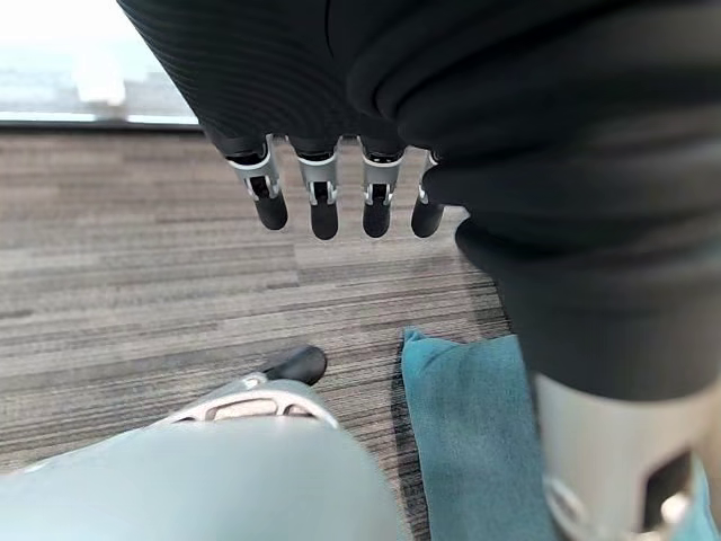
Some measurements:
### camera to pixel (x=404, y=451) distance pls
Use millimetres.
559 mm

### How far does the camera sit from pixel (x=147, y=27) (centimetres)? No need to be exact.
7 cm

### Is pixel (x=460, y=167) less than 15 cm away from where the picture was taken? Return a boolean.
true

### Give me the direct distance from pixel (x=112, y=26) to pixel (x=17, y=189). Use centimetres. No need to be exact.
33 cm

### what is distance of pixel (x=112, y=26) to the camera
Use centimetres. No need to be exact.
61 cm

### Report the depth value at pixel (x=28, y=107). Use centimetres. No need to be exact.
54 cm

